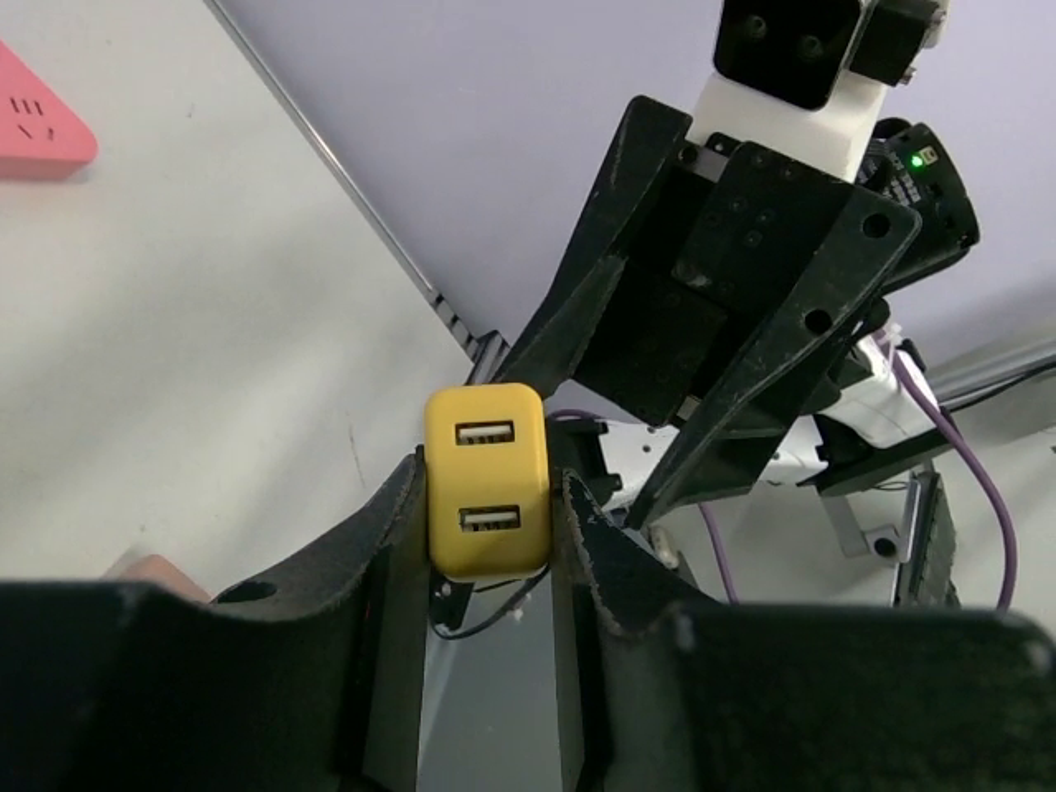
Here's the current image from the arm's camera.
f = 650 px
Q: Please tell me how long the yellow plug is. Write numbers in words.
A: Four centimetres
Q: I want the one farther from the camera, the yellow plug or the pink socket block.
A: The pink socket block
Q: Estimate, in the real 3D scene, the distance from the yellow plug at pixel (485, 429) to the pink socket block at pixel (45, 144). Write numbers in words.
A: Thirty-seven centimetres
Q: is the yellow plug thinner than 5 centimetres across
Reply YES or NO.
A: YES
